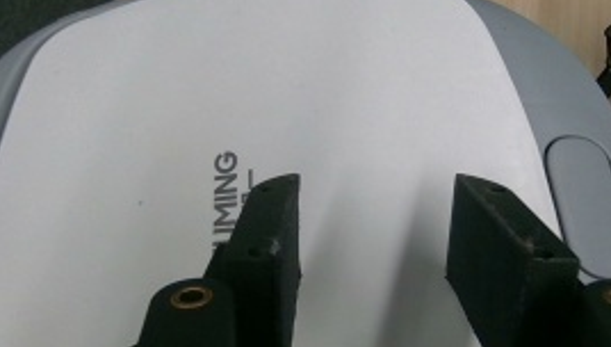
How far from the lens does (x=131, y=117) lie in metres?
0.16

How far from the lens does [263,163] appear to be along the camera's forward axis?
13.6 centimetres

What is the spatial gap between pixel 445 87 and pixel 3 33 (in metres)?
1.59

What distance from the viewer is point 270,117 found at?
14.9 centimetres

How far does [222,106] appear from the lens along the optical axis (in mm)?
154

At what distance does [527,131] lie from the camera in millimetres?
136

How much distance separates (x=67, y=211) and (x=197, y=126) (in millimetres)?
43

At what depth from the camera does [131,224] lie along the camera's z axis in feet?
0.46

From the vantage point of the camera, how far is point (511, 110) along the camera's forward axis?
139mm

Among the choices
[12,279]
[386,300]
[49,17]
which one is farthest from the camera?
[49,17]

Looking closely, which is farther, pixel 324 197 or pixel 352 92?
pixel 352 92

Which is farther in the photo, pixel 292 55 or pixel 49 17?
pixel 49 17

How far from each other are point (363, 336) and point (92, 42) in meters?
0.13

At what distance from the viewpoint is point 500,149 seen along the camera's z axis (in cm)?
13.4

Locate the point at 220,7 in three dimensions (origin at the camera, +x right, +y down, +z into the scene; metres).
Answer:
(-0.029, -0.056, 0.170)

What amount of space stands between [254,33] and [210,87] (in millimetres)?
24

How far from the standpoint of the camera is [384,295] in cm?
10.5

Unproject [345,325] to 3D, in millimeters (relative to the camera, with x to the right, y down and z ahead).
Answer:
(9, 35, 113)

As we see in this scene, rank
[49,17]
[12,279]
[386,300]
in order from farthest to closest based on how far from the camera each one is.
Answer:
[49,17] → [12,279] → [386,300]

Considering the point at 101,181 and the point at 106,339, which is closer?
the point at 106,339

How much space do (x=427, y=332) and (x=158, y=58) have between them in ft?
0.40

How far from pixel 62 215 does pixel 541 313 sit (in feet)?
0.41

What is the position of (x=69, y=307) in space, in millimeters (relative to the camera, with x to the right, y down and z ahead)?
(-62, 35, 132)
